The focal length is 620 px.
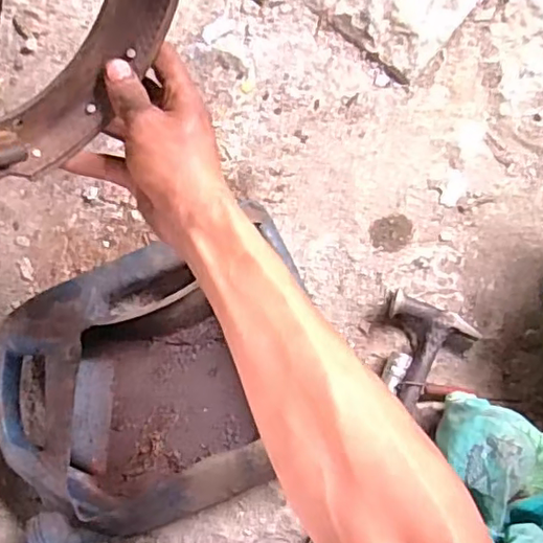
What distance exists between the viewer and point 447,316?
0.576 metres

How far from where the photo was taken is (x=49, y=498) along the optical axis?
52.2cm

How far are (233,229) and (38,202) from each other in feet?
1.199

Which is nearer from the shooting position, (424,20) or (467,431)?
(467,431)

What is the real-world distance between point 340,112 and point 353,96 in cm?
2.0

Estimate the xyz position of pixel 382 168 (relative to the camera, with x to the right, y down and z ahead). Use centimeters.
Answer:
(11.4, -10.0, 65.2)

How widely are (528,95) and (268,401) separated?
1.553ft

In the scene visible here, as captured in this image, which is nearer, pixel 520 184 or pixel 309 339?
pixel 309 339

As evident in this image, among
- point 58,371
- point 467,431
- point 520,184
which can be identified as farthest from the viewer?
point 520,184

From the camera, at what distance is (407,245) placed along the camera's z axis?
630mm

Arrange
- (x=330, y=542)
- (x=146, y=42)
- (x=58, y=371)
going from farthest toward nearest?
1. (x=58, y=371)
2. (x=146, y=42)
3. (x=330, y=542)

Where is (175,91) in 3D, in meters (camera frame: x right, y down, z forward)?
(-0.060, -0.110, 0.424)

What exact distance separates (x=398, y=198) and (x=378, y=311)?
118 mm

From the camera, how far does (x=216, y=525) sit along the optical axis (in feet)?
1.890

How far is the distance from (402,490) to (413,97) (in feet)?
1.557

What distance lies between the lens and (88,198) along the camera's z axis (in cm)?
66.6

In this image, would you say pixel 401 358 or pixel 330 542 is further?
pixel 401 358

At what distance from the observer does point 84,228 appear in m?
0.659

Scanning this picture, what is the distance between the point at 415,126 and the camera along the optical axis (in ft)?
2.146

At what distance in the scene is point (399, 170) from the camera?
0.647 metres

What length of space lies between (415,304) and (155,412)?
0.903 feet

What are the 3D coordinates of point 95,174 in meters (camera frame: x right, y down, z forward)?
(-0.119, -0.063, 0.451)

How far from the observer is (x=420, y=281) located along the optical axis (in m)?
0.616
